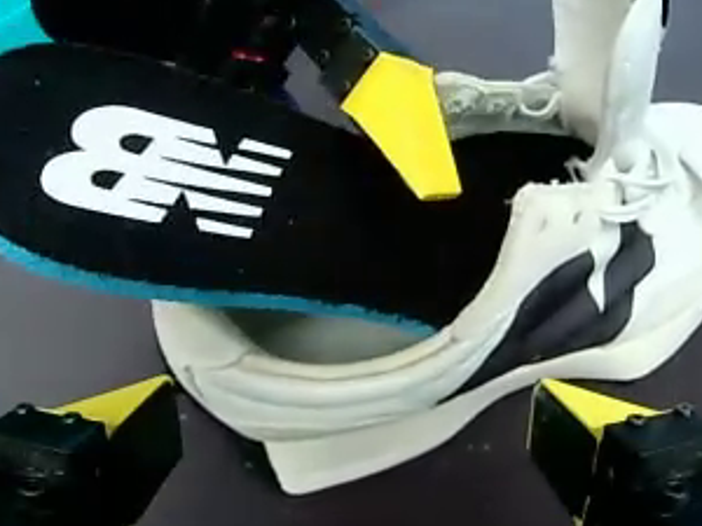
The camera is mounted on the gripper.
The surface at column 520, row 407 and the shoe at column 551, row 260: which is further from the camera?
the surface at column 520, row 407

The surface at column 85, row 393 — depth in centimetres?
24.2 cm

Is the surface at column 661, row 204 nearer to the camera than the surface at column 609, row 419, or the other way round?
the surface at column 609, row 419

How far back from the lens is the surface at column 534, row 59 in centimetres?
34.1 cm

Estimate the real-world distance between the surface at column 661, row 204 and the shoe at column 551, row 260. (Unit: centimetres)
6.1 cm

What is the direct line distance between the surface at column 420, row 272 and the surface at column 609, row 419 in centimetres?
6.3 cm

